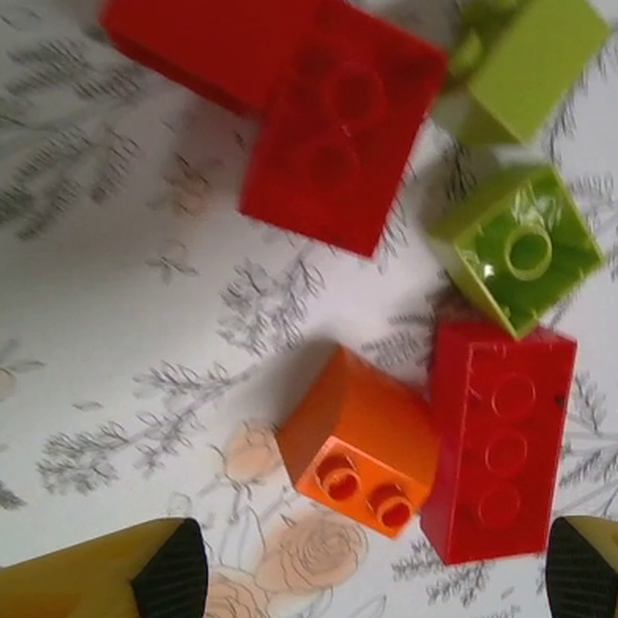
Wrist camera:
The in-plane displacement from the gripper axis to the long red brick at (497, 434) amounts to 1 inch right and 1 inch down.
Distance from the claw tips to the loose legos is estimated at 3 inches.
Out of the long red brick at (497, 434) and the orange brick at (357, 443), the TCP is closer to the orange brick.
